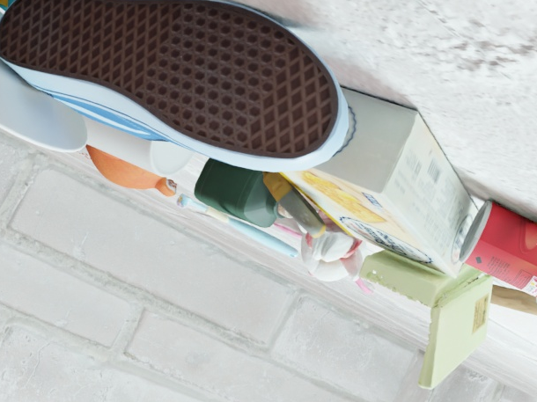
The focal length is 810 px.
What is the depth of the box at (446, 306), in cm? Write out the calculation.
Edges: (424, 266), (424, 388)
Physical size ≈ 10.6 cm
Apparent size = 388 - 266 = 122 px
Distance from the camera = focal length * physical size / apparent size = 810 * 10.6 / 122 = 70.4 cm
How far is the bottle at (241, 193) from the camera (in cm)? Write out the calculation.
Edges: (196, 182), (279, 216)
Physical size ≈ 10.4 cm
Apparent size = sqrt((279 - 196)^2 + (216 - 182)^2) = 90 px
Distance from the camera = focal length * physical size / apparent size = 810 * 10.4 / 90 = 93.6 cm
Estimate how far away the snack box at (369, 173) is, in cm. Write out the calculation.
Edges: (303, 170), (455, 276)
Physical size ≈ 13.3 cm
Apparent size = sqrt((455 - 303)^2 + (276 - 170)^2) = 185 px
Distance from the camera = focal length * physical size / apparent size = 810 * 13.3 / 185 = 58.2 cm
